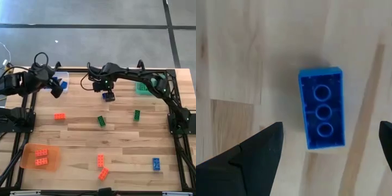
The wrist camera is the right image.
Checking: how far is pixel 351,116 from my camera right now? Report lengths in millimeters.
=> 160 millimeters.
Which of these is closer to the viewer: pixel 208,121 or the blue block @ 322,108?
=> The blue block @ 322,108.
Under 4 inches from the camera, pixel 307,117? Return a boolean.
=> False
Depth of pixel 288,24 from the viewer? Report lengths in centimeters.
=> 13.7 centimeters.
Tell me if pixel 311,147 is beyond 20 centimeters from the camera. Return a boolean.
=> False
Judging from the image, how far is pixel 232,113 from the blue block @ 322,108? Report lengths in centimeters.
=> 8.2 centimeters.
